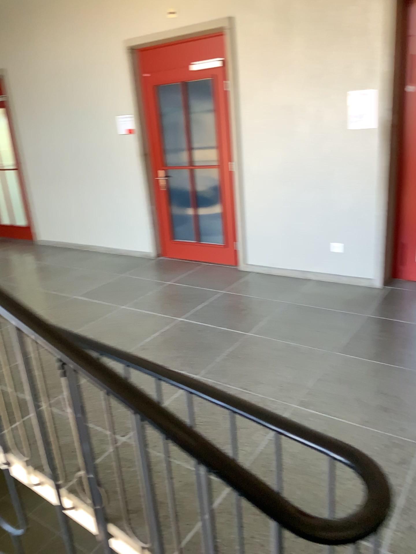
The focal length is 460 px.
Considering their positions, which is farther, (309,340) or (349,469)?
(309,340)

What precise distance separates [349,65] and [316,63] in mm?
286

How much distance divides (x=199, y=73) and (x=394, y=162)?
2.16m

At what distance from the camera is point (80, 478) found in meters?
2.05

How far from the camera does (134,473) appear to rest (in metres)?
2.13

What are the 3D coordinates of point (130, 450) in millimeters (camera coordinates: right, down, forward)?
(-389, 907, 2322)

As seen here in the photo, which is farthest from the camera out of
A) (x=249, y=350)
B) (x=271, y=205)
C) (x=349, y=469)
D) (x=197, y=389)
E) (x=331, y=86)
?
(x=271, y=205)

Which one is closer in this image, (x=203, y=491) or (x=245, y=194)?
(x=203, y=491)

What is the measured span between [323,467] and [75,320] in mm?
2609

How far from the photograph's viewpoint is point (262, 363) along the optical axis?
10.2 feet

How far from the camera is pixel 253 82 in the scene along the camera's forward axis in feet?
14.2

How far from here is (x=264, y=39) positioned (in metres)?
4.16

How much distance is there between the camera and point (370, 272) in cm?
421

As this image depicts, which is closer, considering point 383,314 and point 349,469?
point 349,469

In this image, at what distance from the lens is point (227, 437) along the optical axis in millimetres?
2396

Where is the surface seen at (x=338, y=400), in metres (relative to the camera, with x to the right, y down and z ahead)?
(0.75, 0.74, 2.63)

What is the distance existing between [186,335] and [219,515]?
177 centimetres

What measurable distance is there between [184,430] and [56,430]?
1.85 metres

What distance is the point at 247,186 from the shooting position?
4.73m

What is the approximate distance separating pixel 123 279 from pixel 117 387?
4138 mm

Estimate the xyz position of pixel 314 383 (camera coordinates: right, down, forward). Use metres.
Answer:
(0.66, 0.69, 2.82)

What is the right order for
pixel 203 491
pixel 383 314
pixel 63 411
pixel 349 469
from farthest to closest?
pixel 383 314, pixel 63 411, pixel 349 469, pixel 203 491

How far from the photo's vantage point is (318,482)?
205 centimetres
